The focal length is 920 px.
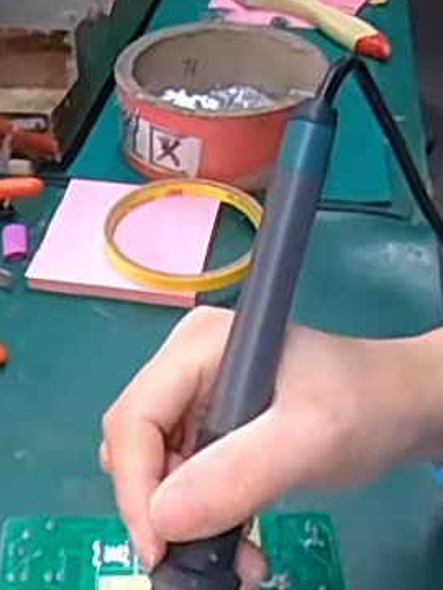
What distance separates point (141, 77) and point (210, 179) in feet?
0.350

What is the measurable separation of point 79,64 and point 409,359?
1.073 feet

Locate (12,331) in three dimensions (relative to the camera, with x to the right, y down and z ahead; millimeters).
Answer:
(-99, 17, 438)

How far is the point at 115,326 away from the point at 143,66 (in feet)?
0.662

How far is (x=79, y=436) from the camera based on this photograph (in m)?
0.385

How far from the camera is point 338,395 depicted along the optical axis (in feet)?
0.805

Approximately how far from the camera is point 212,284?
0.444 meters

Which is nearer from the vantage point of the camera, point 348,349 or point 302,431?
point 302,431

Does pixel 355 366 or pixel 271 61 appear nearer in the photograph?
pixel 355 366

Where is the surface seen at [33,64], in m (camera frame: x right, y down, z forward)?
(-0.112, -0.138, 0.539)

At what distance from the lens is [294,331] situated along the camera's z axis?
26.4 centimetres

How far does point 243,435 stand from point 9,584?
0.405 feet

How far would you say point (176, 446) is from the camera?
260 millimetres

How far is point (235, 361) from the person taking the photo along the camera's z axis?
249 mm

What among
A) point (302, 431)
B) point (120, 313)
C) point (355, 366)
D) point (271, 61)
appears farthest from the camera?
point (271, 61)

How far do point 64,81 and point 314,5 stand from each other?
0.813 ft

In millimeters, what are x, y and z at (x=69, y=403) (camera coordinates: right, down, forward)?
(-65, 46, 401)

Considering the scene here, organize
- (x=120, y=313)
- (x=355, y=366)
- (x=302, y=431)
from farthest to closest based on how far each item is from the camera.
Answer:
(x=120, y=313), (x=355, y=366), (x=302, y=431)

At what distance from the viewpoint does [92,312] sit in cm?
44.9

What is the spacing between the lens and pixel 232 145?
1.628 feet

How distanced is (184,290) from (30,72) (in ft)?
0.612

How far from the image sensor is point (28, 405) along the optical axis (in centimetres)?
40.2
